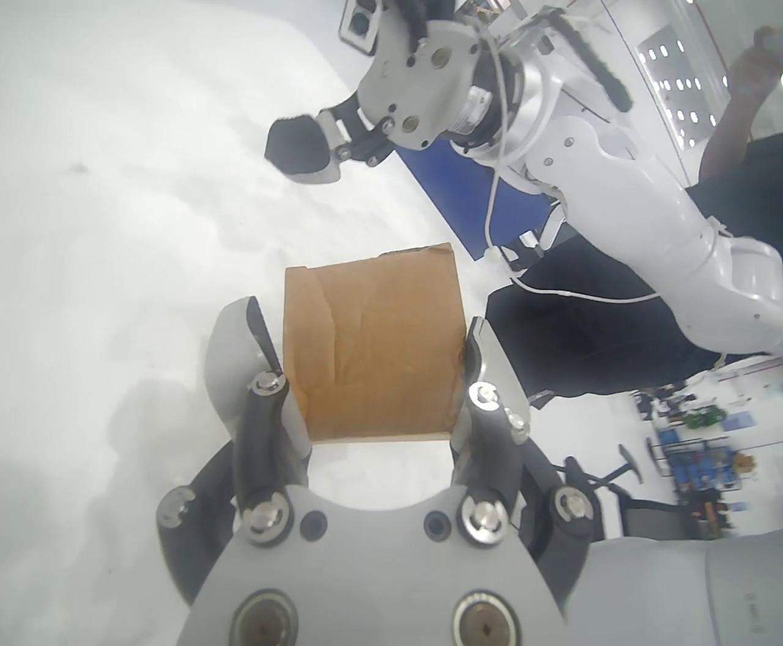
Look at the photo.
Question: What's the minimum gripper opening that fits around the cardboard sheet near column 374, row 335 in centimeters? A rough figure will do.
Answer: 8

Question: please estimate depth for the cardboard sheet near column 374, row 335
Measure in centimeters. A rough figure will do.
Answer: 12

